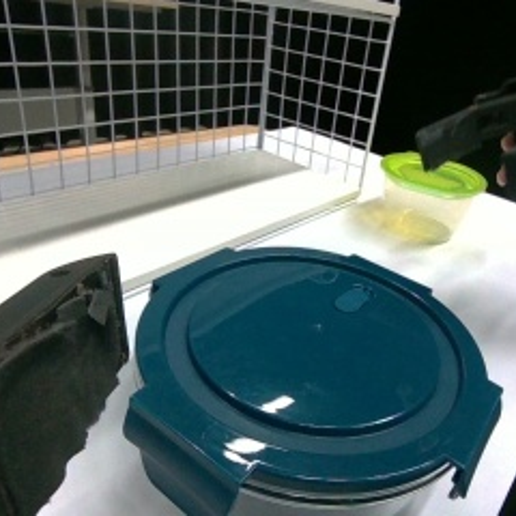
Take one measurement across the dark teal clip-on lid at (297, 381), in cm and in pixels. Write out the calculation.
Physical size ≈ 13.7 cm
Edges: (140, 381), (491, 381)
Size in the image = 491 - 140 = 351 px
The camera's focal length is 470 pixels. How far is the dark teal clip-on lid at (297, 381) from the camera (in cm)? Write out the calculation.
Distance = focal length * physical size / size in the image = 470 * 13.7 / 351 = 18.3 cm
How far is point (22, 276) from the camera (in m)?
0.296
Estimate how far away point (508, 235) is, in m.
0.511
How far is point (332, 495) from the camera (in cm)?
14.3
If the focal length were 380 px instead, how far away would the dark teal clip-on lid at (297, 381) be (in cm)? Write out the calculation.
Distance = focal length * physical size / size in the image = 380 * 13.7 / 351 = 14.8 cm
